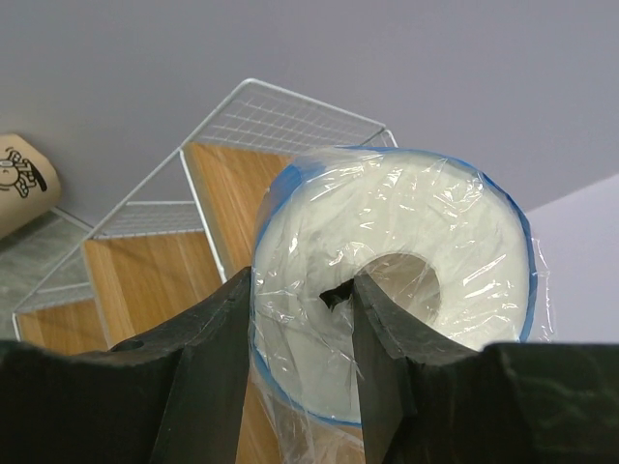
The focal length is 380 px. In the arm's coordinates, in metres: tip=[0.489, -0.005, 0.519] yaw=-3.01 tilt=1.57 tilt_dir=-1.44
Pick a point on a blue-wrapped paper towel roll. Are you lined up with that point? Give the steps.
Blue-wrapped paper towel roll: pixel (435, 232)
Where the gripper would land if lowered straight down: (303, 277)
Offset right in the image ~ 0.022 m
Offset up in the image ~ 0.009 m
Image right, in the arm's axes = (cos(yaw), sin(yaw)) = (cos(-3.01), sin(-3.01)) = (-0.991, -0.131)
Image up, in the arm's axes = (-sin(yaw), cos(yaw)) = (0.131, -0.991)
Move = offset right * image right + offset up * image up = 0.022 * (-0.991, -0.131) + 0.009 * (0.131, -0.991) = (-0.021, -0.012) m
Target = tip + move = (0.489, -0.005) + (-0.021, -0.012) = (0.468, -0.017) m
Distance to move = sqrt((-0.021)**2 + (-0.012)**2) = 0.024 m
Lined up (within 0.02 m)? 0.024 >= 0.02, so no
